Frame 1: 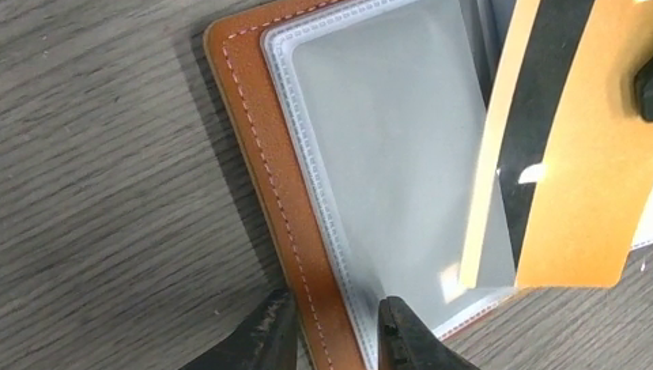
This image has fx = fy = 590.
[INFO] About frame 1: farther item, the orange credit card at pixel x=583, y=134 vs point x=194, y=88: The orange credit card at pixel x=583, y=134
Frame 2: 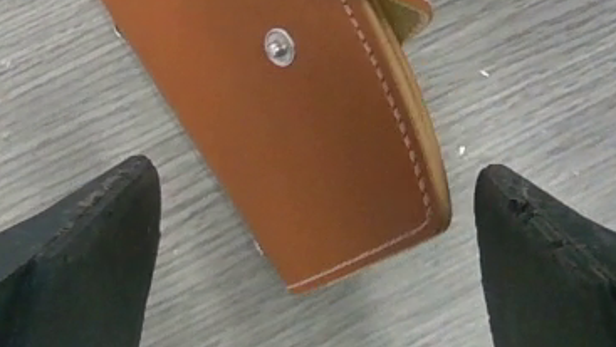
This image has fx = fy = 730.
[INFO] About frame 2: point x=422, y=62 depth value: 8.2 in
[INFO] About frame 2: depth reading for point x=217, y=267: 8.2 in
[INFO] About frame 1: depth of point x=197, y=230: 5.4 in
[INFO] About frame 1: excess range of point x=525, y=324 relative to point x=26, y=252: 2.6 in
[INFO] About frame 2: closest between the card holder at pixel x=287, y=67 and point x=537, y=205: Point x=537, y=205
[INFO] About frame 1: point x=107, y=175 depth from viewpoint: 5.0 in
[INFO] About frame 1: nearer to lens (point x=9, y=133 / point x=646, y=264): Point x=9, y=133
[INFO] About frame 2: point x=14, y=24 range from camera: 8.2 in
